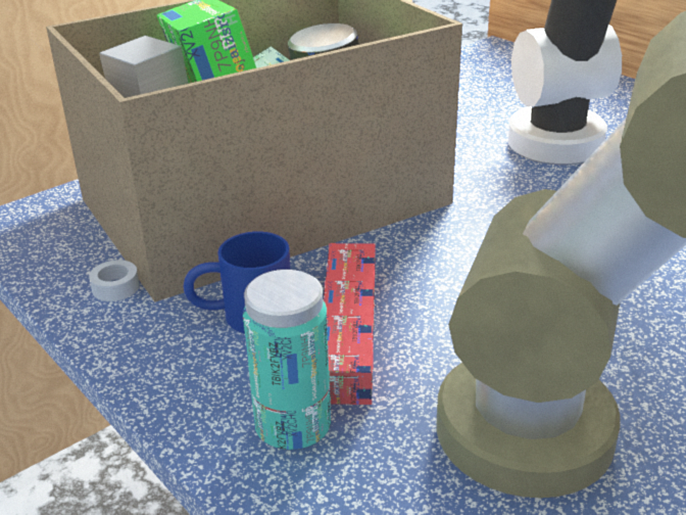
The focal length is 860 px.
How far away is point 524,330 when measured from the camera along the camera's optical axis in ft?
1.923

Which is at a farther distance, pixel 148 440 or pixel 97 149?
pixel 97 149

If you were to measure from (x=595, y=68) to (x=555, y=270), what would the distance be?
58.4 cm

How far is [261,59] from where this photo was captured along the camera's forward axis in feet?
3.460

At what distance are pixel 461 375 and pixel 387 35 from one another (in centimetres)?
49.1

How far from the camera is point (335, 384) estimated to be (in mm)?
734

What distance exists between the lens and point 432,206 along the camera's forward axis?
102.4 centimetres

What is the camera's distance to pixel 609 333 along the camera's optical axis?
571 millimetres

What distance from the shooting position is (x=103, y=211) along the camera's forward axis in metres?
0.973

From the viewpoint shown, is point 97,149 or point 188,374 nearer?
point 188,374

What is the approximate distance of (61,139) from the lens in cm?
132.8

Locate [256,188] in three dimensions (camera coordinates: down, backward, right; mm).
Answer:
(-71, -881, -89)

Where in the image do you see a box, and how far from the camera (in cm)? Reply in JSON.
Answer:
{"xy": [350, 321], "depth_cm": 78.4}

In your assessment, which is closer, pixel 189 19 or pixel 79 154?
pixel 189 19

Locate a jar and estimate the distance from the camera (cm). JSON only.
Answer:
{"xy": [288, 358], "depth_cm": 64.3}

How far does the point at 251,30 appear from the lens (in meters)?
1.076

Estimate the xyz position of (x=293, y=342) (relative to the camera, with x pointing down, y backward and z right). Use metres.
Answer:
(0.063, -0.636, -0.037)

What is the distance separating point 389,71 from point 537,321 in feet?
1.336

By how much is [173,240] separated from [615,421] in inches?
17.64
